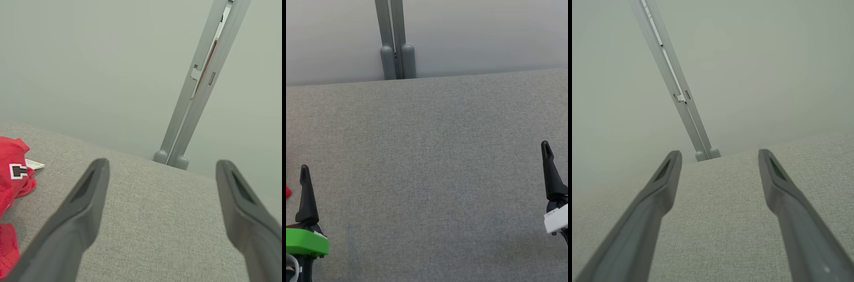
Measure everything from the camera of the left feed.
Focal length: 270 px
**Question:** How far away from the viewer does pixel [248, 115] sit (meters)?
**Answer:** 0.737 m

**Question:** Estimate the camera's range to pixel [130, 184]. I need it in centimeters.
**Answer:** 37.0 cm

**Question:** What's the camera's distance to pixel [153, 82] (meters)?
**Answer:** 0.714 m

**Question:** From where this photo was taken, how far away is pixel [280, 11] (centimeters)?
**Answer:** 62.7 cm

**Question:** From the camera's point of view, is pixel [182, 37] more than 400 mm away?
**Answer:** yep

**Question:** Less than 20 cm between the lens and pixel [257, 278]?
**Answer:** yep

